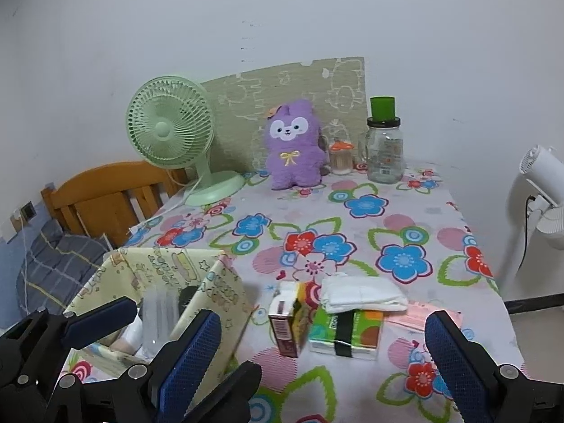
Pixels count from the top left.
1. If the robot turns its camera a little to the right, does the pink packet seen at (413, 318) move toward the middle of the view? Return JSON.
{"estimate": "yes"}
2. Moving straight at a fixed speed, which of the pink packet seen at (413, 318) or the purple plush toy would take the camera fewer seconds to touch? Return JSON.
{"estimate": "the pink packet"}
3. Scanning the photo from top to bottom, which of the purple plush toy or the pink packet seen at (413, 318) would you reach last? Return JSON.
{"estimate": "the pink packet"}
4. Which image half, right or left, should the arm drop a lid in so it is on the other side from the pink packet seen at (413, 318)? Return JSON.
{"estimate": "left"}
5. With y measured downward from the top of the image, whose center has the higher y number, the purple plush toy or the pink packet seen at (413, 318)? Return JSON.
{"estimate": "the pink packet"}
